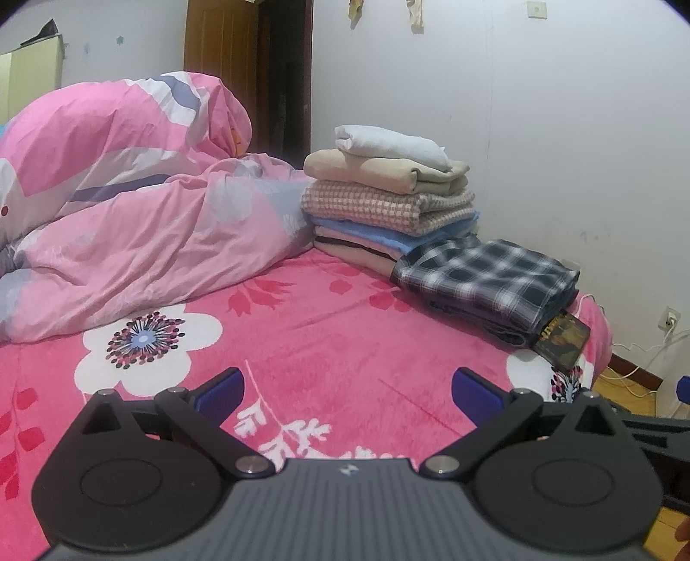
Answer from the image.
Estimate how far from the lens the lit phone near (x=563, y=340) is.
42.3 cm

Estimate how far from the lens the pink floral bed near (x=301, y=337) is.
44.2 cm

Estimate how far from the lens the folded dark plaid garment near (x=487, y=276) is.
46.3 cm

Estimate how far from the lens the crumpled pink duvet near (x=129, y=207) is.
51.8 cm

